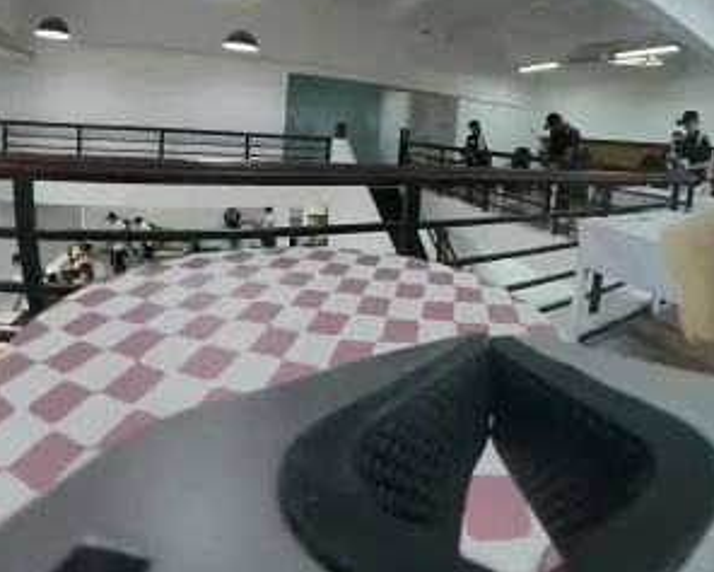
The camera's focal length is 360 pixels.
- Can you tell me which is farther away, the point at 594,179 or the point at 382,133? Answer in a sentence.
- Comparing how far the point at 594,179 and the point at 382,133 are from the camera, the farther is the point at 382,133.
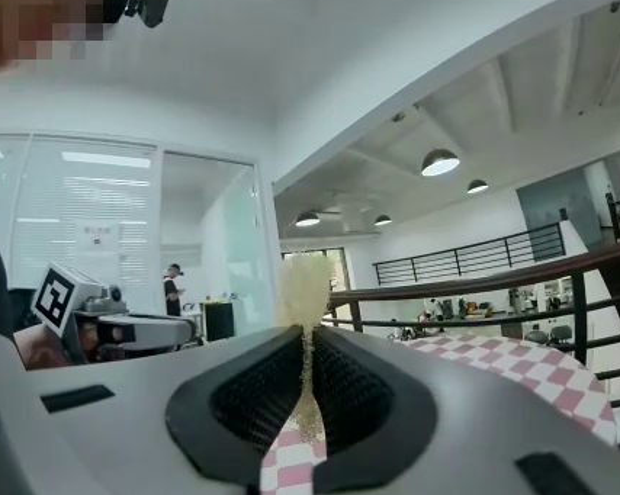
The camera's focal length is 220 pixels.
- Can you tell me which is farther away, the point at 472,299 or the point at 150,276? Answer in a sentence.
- Comparing how far the point at 472,299 and the point at 150,276 are from the camera, the farther is the point at 472,299.
